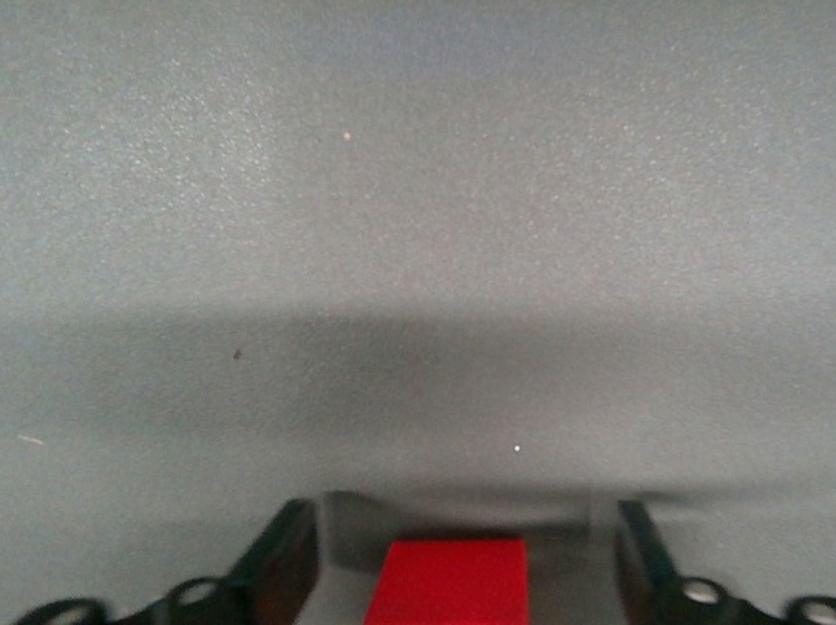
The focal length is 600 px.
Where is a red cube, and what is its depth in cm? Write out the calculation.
Pixel: (448, 613)
Endpoints: (368, 613), (527, 613)
Apparent size = 527 - 368 = 159 px
True size: about 3.4 cm
Distance = focal length * true size / apparent size = 600 * 3.4 / 159 = 12.8 cm
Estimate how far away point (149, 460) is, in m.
0.15
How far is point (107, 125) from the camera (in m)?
0.14
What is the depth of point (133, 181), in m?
0.14
